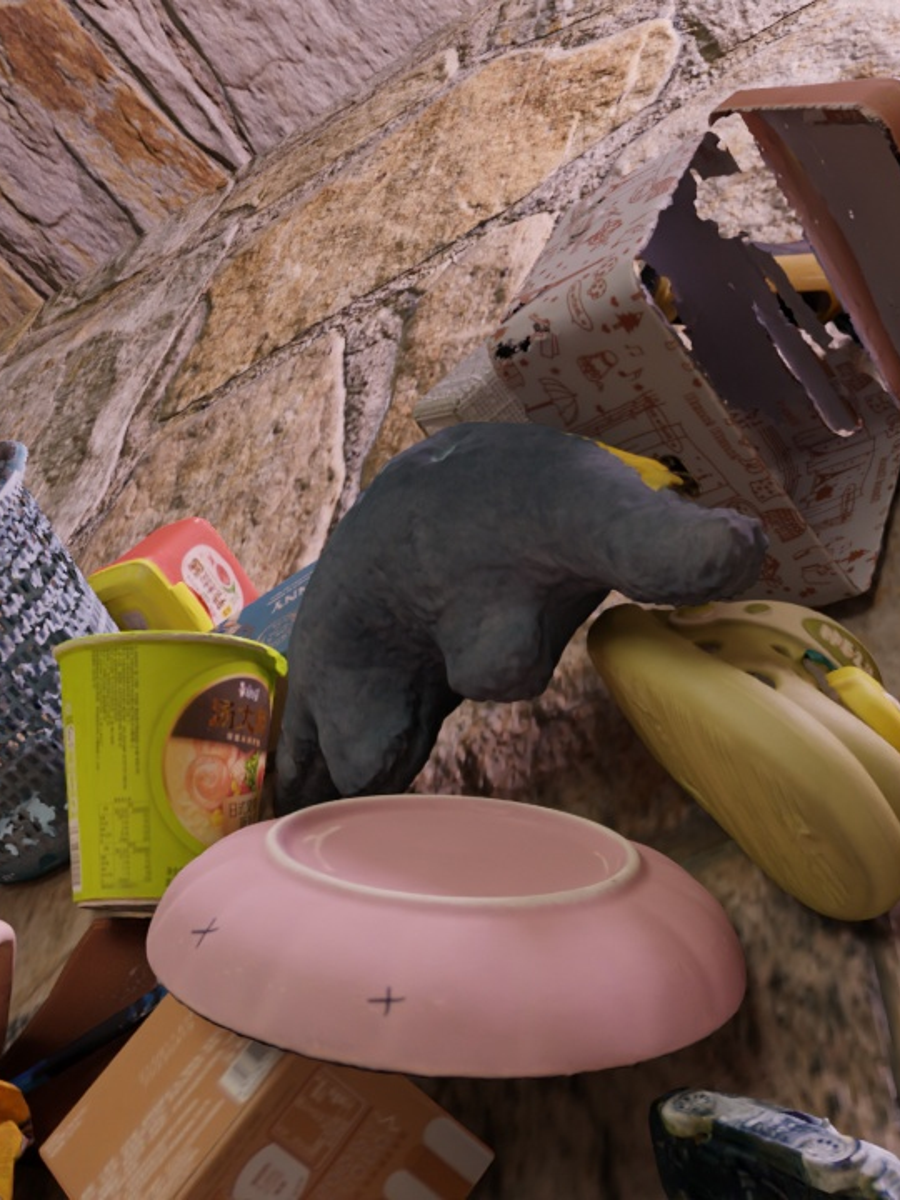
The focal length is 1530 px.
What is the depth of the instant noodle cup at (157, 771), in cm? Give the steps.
Edges: (148, 631), (148, 912)
Physical size ≈ 13.4 cm
Size in pixels = 912 - 631 = 281 px
Depth = focal length * physical size / size in pixels = 1530 * 13.4 / 281 = 73.0 cm
